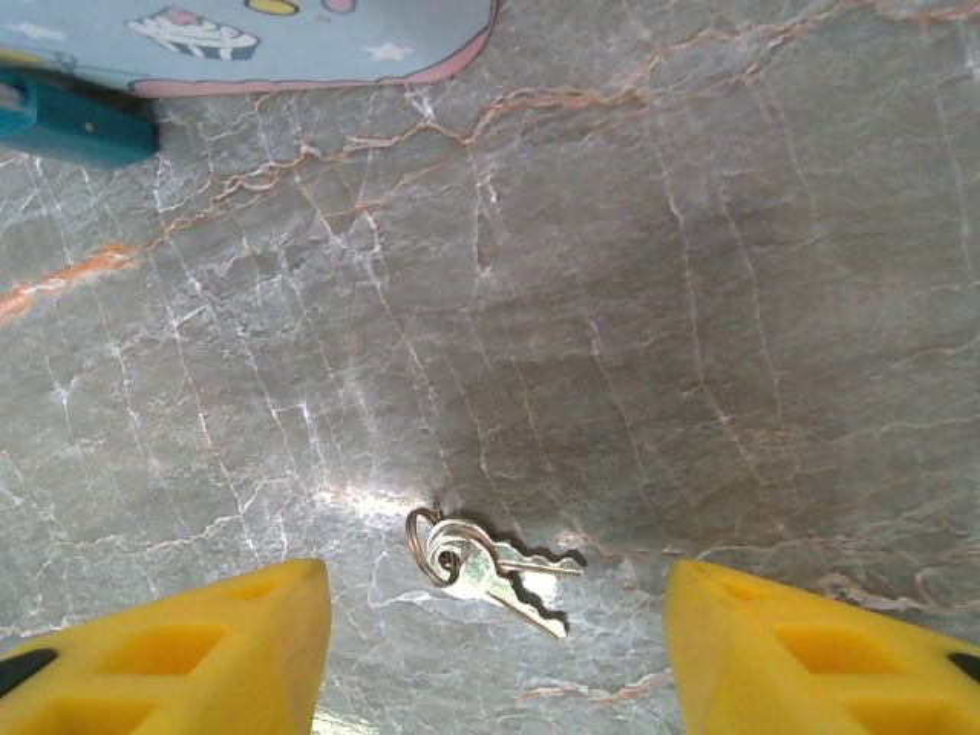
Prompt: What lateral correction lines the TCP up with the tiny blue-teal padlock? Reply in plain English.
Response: The lateral offset of the tiny blue-teal padlock from the gripper fingertips is 79 mm to the left.

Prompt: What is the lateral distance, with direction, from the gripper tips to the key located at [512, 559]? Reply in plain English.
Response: The left/right displacement of the key located at [512, 559] relative to the tool tip is 3 mm to the right.

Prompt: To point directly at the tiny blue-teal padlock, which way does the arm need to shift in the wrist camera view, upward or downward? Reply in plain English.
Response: Pointing the TCP at the tiny blue-teal padlock means moving it in the image up.

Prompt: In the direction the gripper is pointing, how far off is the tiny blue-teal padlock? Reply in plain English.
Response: Along the gripper's pointing direction, the tiny blue-teal padlock lies ahead of the fingertips by 43 mm.

